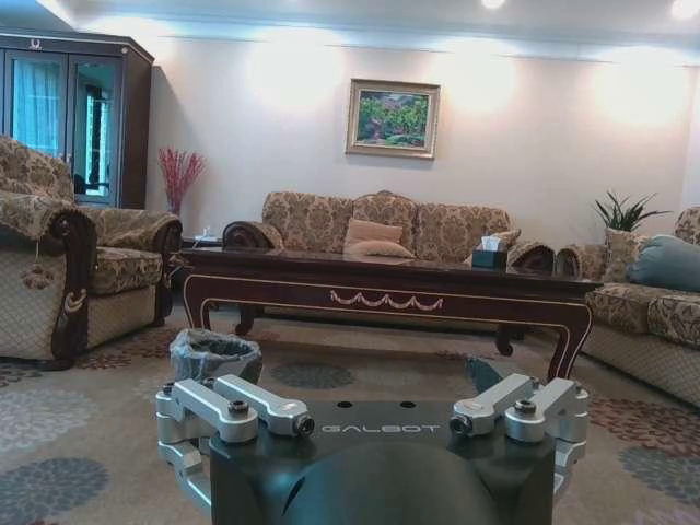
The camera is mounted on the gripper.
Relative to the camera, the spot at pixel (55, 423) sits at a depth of 1.2 m.
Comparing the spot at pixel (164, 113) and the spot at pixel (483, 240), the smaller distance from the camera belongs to the spot at pixel (483, 240).
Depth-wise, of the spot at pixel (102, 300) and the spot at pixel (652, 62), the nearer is the spot at pixel (102, 300).
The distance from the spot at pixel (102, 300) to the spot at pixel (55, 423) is 0.8 m.
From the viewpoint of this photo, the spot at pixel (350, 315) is 2.9 m away.
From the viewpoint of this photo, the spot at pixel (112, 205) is 3.5 m away.
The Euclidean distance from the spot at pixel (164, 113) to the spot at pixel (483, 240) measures 3.2 m.
